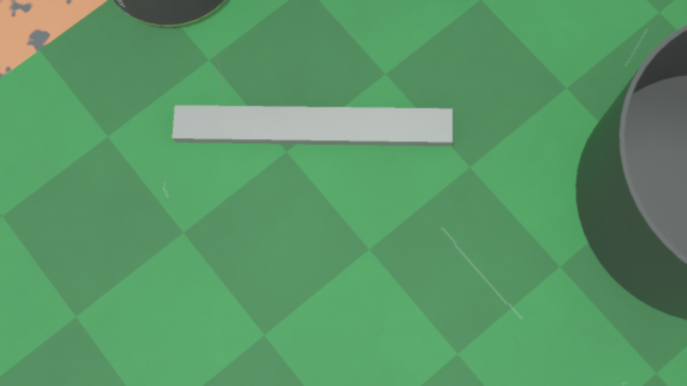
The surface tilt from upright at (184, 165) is 90 deg.
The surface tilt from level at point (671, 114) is 0 deg.
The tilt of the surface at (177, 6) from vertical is 0 deg.
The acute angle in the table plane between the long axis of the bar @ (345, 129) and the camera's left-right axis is 1 deg.
